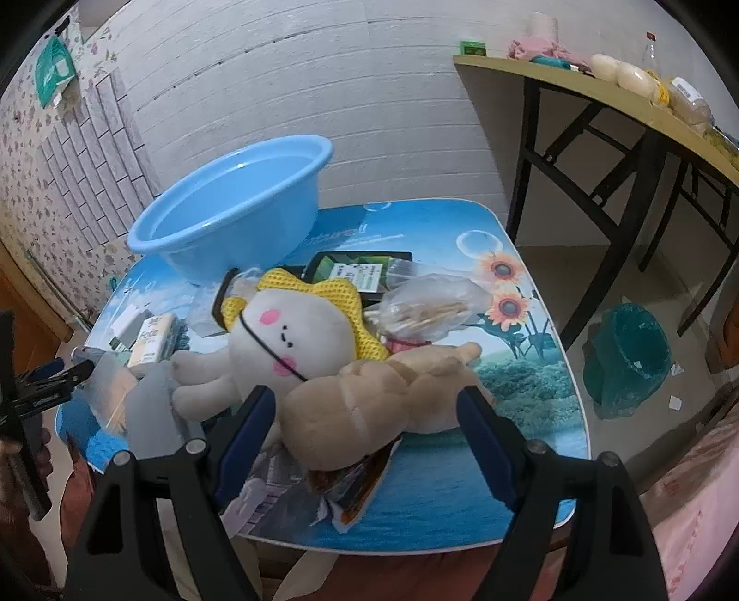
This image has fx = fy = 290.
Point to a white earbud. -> I don't see any white earbud in this image.
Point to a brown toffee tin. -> I don't see the brown toffee tin anywhere in the frame.
